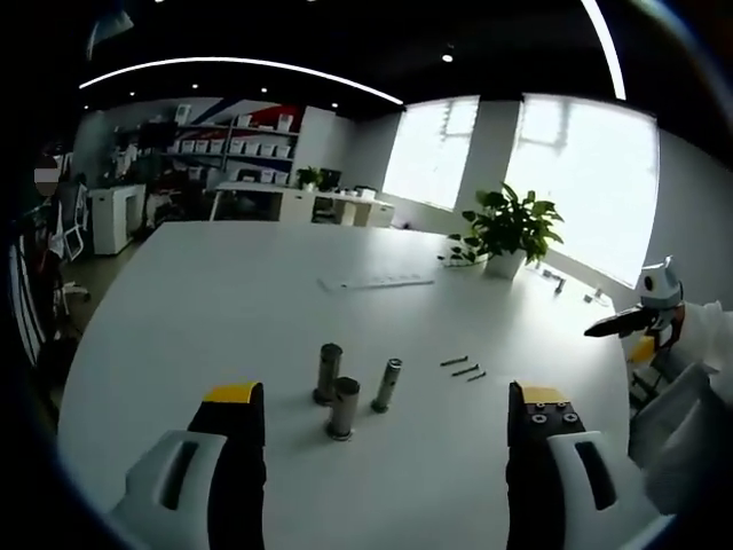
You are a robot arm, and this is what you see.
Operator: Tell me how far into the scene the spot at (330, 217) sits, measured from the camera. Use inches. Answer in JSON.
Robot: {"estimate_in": 162.3}
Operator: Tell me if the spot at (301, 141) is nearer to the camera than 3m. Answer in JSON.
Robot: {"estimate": false}
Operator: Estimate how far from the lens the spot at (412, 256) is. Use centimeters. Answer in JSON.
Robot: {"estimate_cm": 81.5}
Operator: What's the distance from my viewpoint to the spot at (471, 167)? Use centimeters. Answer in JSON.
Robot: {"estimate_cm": 268.1}
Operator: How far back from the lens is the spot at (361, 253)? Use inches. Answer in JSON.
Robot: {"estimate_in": 28.1}
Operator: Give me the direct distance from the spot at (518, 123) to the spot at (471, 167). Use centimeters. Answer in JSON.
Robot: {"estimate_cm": 87.9}
